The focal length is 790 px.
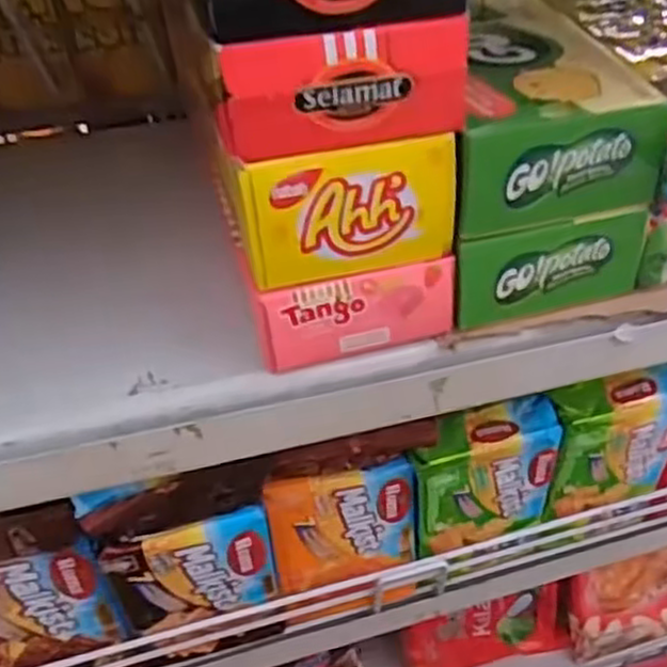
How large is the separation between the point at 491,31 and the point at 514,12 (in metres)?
0.03

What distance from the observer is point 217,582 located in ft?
1.29

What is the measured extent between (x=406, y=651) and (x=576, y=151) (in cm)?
48.5

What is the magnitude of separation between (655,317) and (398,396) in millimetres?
121

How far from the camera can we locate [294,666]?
1.829ft

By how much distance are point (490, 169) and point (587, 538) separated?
0.925 ft

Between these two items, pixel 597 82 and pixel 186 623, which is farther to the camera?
pixel 186 623

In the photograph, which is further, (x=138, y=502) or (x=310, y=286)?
(x=138, y=502)

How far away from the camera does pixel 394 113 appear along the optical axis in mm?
267

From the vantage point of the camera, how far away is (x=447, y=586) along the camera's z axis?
457 mm

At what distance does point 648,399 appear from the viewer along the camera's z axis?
1.309 feet

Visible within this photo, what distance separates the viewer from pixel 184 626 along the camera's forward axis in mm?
408

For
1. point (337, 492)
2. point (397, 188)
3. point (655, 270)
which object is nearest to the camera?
point (397, 188)

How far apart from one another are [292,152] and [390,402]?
11.3 cm

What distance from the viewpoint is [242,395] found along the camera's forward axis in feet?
1.04

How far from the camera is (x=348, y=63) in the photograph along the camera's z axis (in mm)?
254

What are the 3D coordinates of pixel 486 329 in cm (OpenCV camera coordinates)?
(6.4, -0.1, 32.8)

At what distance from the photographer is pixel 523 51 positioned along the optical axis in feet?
1.07

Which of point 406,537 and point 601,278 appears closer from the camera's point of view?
point 601,278

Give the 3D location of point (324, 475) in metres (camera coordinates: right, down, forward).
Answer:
(-0.004, 0.070, 0.383)

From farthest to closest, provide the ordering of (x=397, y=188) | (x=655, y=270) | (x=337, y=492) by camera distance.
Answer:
(x=337, y=492)
(x=655, y=270)
(x=397, y=188)

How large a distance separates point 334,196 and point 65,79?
0.963 ft

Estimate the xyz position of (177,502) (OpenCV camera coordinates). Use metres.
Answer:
(-0.068, 0.075, 0.348)
